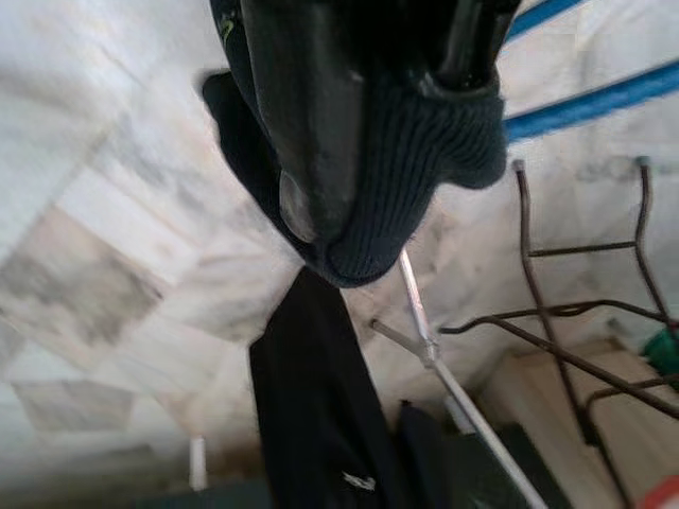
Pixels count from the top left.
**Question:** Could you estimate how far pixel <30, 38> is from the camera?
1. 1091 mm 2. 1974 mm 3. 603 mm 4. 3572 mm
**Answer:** 3

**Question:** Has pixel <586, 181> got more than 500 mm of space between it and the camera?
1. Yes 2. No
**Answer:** 1

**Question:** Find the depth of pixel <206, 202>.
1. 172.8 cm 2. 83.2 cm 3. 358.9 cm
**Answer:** 2

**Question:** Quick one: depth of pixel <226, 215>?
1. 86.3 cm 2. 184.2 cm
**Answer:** 1

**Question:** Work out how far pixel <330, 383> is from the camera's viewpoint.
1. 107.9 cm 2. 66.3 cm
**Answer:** 2

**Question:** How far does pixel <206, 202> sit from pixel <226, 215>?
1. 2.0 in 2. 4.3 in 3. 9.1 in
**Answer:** 1

